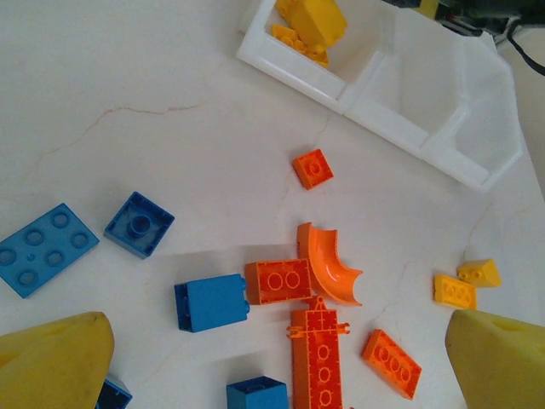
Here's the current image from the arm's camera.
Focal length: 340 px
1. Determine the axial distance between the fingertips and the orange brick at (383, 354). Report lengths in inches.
5.9 inches.
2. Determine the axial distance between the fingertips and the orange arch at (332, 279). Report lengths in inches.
6.6 inches.
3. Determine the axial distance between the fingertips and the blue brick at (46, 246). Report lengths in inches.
3.5 inches.
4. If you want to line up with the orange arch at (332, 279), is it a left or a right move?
Right.
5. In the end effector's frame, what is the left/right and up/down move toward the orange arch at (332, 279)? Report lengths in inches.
Right by 2.0 inches, down by 4.5 inches.
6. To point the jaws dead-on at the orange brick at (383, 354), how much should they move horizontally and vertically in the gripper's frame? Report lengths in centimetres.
Right by 10.0 centimetres, down by 18.6 centimetres.
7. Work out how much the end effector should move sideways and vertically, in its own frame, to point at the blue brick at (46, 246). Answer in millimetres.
Left by 131 millimetres, down by 32 millimetres.
